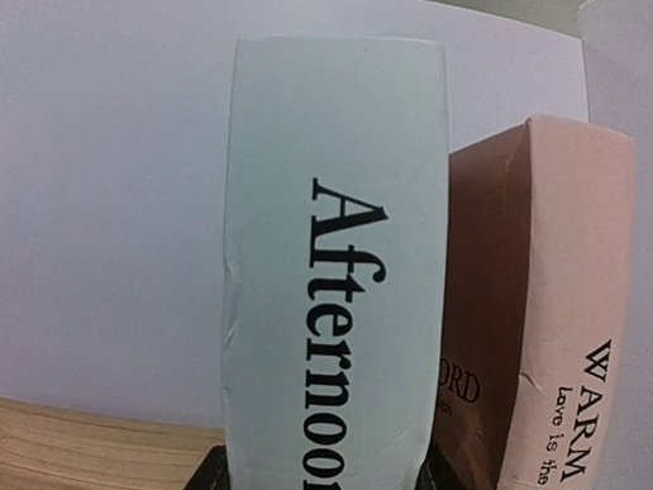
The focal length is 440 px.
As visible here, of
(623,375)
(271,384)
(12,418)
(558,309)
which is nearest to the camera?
(271,384)

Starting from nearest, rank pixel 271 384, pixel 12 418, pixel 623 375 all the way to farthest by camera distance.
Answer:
pixel 271 384
pixel 12 418
pixel 623 375

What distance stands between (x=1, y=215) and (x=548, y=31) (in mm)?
714

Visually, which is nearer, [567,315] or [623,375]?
[567,315]

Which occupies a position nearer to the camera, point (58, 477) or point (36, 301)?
point (58, 477)

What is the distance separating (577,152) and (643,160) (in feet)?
1.33

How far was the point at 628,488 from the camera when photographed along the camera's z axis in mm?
346

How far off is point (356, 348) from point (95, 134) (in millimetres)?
446

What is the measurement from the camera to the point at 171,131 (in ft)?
1.41

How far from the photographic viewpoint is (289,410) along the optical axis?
76 mm

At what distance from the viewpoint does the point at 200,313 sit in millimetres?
429

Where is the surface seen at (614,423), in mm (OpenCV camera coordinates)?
(328, 203, 393)

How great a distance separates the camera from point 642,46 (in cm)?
37.3

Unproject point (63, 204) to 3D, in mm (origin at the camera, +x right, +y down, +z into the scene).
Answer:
(-282, -44, 409)

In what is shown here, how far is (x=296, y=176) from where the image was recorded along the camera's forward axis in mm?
76

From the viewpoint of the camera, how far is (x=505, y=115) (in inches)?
18.59

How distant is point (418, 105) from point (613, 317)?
84mm

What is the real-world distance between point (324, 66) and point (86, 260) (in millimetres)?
424

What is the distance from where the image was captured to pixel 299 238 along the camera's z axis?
0.249ft

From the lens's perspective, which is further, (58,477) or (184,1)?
(184,1)

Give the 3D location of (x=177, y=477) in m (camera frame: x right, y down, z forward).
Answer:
(-0.099, 0.155, 0.249)

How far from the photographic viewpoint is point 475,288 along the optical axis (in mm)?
130
